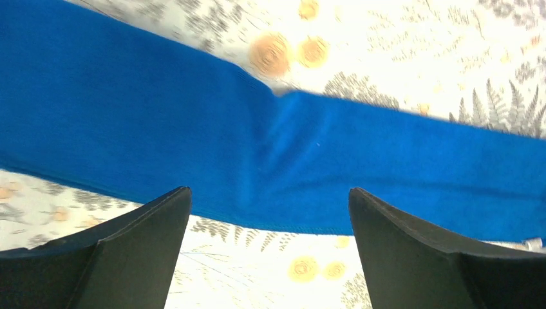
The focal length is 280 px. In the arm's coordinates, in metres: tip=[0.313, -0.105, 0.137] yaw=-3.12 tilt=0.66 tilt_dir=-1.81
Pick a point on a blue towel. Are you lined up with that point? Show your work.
Blue towel: at (137, 118)
Where the gripper would land if lowered vertically: (245, 146)
Gap right in the picture ≈ -0.096 m
Gap up in the picture ≈ 0.029 m
Picture right, in the arm's axes = (cos(yaw), sin(yaw)) = (cos(-3.12), sin(-3.12)) = (-1.000, -0.022)
Picture up, in the arm's axes = (-sin(yaw), cos(yaw)) = (0.022, -1.000)
Move = gap right × picture right + gap up × picture up = -0.096 × (-1.000, -0.022) + 0.029 × (0.022, -1.000) = (0.097, -0.027) m
Target = tip + move = (0.313, -0.105) + (0.097, -0.027) = (0.410, -0.132) m
Length of the move = √(0.097² + (-0.027)²) = 0.101 m
Lined up (within 0.02 m)? 0.101 ≥ 0.02, so no
